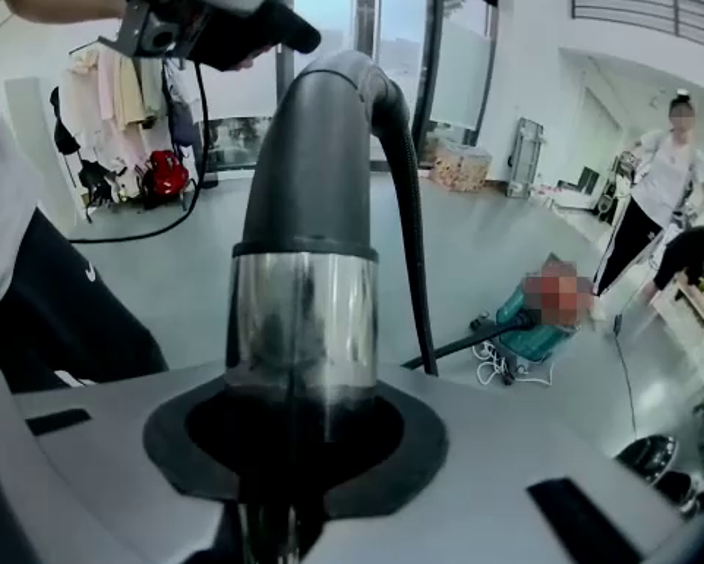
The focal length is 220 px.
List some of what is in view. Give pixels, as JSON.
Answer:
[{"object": "shiny metal tube", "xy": [308, 318]}]

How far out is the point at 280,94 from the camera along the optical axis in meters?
1.603

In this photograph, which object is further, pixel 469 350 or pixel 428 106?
pixel 428 106

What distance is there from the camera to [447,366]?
0.958 metres

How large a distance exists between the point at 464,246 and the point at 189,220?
2.165m

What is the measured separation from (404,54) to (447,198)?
65.01 inches

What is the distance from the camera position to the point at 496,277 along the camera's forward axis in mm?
1474

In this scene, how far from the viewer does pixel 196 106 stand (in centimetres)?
110.7

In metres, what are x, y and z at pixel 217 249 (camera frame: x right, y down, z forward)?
(-0.834, -0.186, 1.204)

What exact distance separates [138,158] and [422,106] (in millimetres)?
3045

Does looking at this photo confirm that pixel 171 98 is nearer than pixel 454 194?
Yes

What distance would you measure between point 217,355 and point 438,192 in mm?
2646

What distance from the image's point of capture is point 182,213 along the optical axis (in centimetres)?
142.5

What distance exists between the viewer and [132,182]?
116.0cm

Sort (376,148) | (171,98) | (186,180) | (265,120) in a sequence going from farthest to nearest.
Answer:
(376,148) → (265,120) → (186,180) → (171,98)

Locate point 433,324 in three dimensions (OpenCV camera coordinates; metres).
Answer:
(0.406, 0.212, 1.114)

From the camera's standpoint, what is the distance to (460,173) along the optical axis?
243.5cm

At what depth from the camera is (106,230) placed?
1.096 metres
